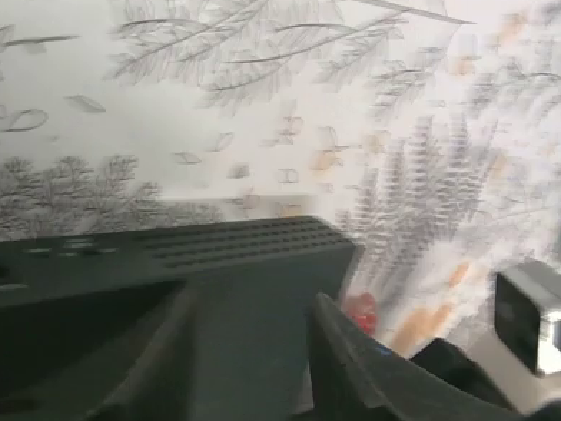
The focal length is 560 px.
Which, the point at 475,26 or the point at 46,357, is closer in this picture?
the point at 46,357

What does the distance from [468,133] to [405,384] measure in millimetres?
227

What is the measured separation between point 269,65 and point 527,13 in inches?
6.65

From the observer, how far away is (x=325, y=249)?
19.0 centimetres

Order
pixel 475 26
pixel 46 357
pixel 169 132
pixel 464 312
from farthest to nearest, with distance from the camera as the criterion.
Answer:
pixel 464 312 > pixel 475 26 > pixel 169 132 > pixel 46 357

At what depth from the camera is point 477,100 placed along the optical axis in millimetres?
278

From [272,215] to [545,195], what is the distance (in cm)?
33.2

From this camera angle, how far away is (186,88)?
0.145 m

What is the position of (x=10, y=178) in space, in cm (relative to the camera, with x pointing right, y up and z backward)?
(-6.0, 0.7, -12.1)

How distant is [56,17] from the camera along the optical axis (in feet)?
0.372

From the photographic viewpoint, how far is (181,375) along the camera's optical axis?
0.121 m

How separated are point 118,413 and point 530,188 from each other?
40.2cm

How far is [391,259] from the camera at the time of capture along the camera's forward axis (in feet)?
0.971

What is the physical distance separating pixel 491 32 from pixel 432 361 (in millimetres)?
154

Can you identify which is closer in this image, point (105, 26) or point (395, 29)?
point (105, 26)

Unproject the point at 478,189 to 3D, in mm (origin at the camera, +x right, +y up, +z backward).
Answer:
(117, 12, -339)

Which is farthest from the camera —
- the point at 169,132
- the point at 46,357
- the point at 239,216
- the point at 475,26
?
the point at 475,26

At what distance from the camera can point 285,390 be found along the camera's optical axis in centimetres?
21.7

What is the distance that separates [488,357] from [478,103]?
0.123m

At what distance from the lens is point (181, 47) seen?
139 millimetres

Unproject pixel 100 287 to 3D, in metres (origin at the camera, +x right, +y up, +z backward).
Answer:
(-0.041, -0.017, -0.124)

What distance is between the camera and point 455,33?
0.233m

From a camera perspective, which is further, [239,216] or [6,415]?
[239,216]
